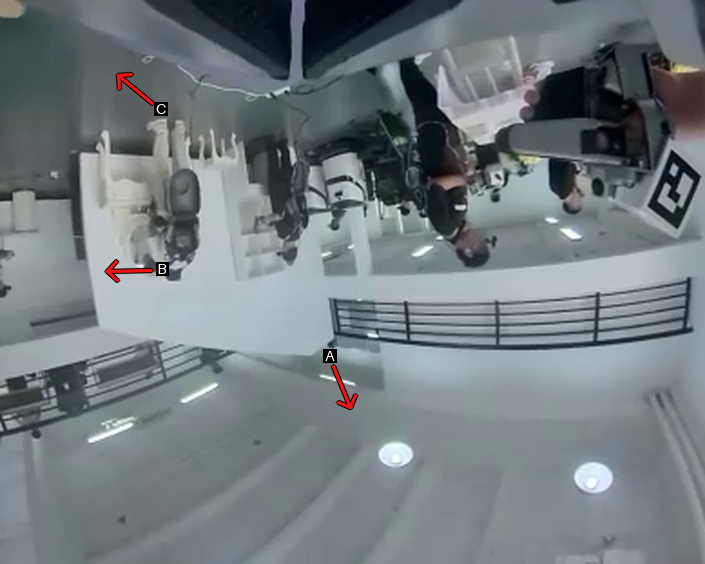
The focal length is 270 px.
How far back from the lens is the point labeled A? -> 6.2 meters
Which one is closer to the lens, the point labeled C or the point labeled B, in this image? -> The point labeled C
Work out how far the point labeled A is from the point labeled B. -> 5.5 meters
